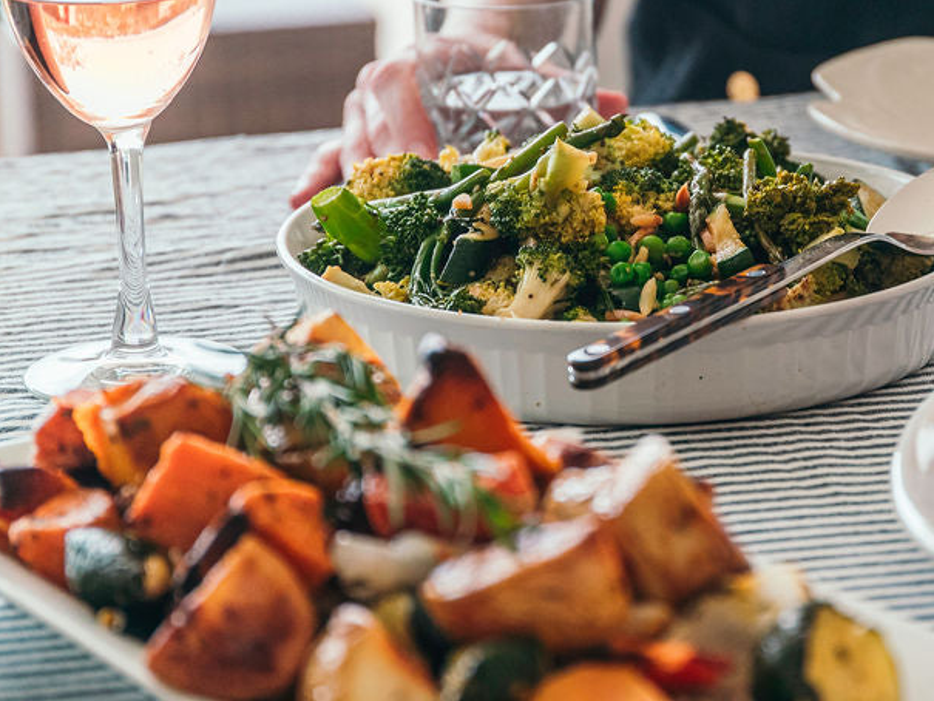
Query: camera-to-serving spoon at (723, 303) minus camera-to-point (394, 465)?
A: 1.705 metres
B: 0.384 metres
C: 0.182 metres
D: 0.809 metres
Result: C: 0.182 metres
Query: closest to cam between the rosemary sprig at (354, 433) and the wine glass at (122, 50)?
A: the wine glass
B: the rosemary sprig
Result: B: the rosemary sprig
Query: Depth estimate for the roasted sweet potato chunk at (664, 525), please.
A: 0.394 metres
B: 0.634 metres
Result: B: 0.634 metres
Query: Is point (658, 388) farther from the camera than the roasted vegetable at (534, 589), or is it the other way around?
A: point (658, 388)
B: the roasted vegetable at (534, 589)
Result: A: point (658, 388)
